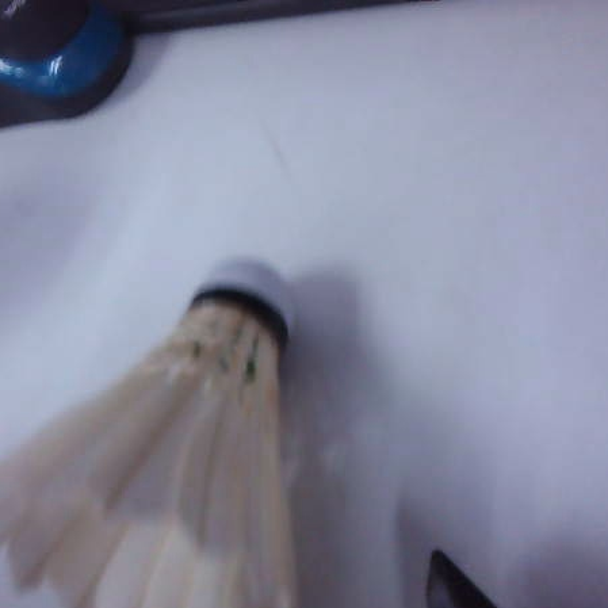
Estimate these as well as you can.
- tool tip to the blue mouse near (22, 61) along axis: 0.195 metres
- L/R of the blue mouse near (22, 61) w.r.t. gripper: left
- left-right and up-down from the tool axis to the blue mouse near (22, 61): 0.090 metres left / 0.043 metres up
